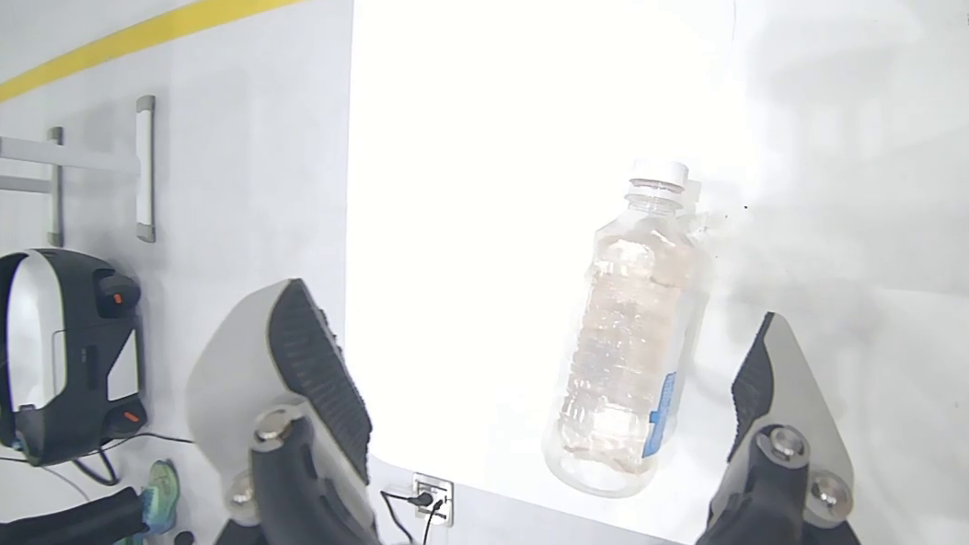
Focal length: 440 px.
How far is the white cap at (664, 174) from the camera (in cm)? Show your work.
Real size ≈ 3.3 cm
Opposite edges: (632, 168), (686, 178)
Apparent size = √((686 − 632)² + (178 − 168)²) = 55 px
Distance from the camera = focal length × real size / apparent size = 440 × 3.3 / 55 = 26.4 cm
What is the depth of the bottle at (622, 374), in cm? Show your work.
Real size ≈ 21.3 cm
Opposite edges: (593, 492), (675, 162)
Apparent size = √((675 − 593)² + (492 − 162)²) = 340 px
Distance from the camera = focal length × real size / apparent size = 440 × 21.3 / 340 = 27.6 cm
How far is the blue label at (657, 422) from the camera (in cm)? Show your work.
Real size ≈ 4.4 cm
Opposite edges: (651, 455), (667, 375)
Apparent size = √((667 − 651)² + (455 − 375)²) = 82 px
Distance from the camera = focal length × real size / apparent size = 440 × 4.4 / 82 = 23.6 cm
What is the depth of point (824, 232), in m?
0.238
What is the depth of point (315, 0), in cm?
112.0
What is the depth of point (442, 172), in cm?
32.0
